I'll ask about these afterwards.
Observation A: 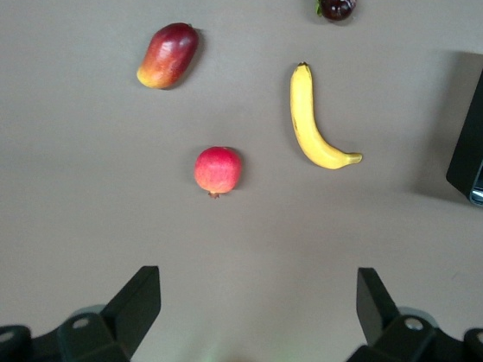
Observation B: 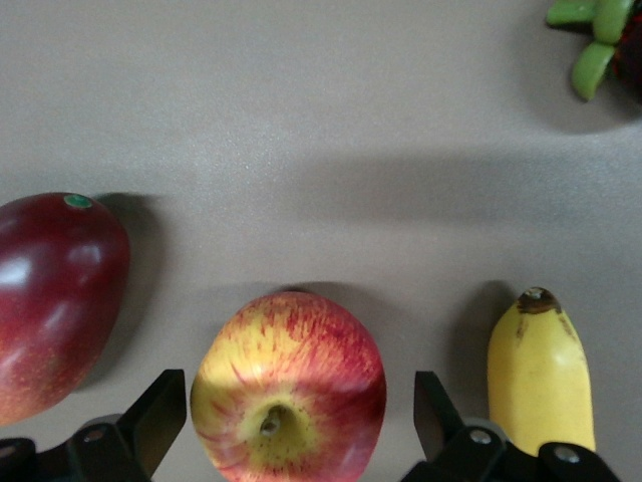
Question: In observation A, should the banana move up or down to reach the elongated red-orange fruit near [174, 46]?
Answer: up

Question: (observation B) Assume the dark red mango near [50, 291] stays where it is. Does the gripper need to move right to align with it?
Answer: no

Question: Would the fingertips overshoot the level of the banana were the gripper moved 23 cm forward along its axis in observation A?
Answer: no

